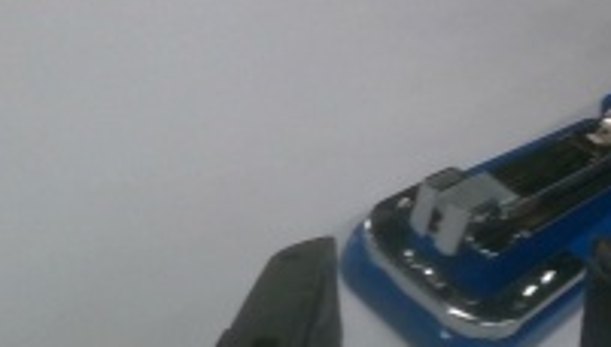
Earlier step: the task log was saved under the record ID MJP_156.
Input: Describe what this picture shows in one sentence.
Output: A blue and silver stapler lies on a plain pale surface, with the dark fingers of a gripper at the bottom edge of the view.
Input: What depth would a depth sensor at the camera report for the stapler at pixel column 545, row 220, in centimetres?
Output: Around 17.5 cm
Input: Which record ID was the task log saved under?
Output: The task log was saved under the record ID MJP_156.
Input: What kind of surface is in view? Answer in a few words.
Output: A plain, pale grey-white surface
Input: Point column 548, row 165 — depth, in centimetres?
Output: Around 18.6 cm
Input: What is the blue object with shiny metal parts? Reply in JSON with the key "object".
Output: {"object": "stapler"}
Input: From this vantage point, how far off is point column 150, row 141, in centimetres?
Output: Around 22.6 cm
